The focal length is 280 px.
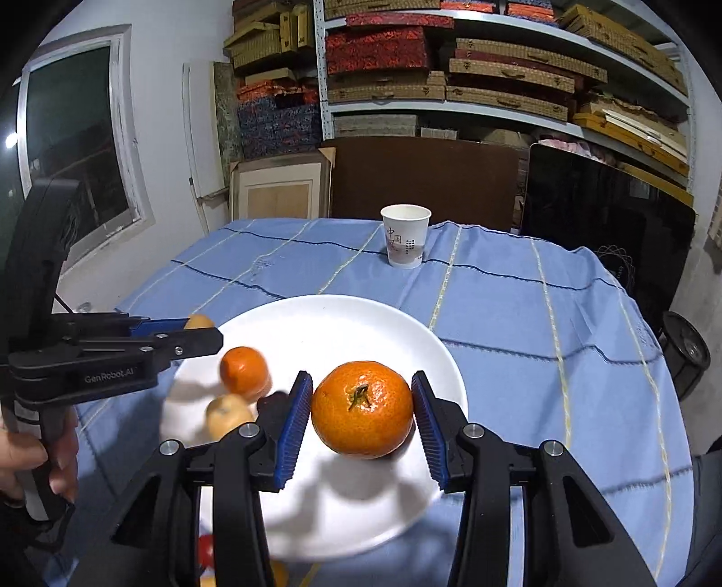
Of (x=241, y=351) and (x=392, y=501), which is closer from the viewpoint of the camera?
(x=392, y=501)

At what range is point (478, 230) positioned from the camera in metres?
0.501

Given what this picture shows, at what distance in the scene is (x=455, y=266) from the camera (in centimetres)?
41.2

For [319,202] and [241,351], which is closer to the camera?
[241,351]

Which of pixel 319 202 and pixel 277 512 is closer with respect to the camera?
pixel 277 512

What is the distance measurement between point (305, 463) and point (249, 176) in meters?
1.518

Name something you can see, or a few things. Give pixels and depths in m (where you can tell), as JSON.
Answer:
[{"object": "orange mandarin", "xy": [362, 408], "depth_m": 0.104}, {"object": "yellowish fruit", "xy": [228, 415], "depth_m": 0.180}, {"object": "red fruit", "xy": [205, 549]}, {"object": "small orange fruit", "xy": [244, 369], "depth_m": 0.214}]

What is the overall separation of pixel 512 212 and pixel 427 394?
1.195m

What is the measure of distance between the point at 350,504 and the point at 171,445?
0.143 meters

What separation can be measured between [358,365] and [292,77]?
6.011 ft

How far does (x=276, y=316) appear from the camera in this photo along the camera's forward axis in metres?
0.295

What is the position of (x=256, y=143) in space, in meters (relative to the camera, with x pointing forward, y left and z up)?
(1.333, 0.622, 0.961)

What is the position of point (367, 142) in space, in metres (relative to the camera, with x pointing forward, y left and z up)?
(1.096, -0.023, 0.746)

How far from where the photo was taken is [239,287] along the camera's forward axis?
39.7 cm

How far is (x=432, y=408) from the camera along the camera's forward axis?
0.302 ft

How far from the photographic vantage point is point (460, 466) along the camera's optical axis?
0.066 meters

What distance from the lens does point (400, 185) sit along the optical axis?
1.139 meters

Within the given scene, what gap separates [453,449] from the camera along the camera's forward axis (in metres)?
0.072
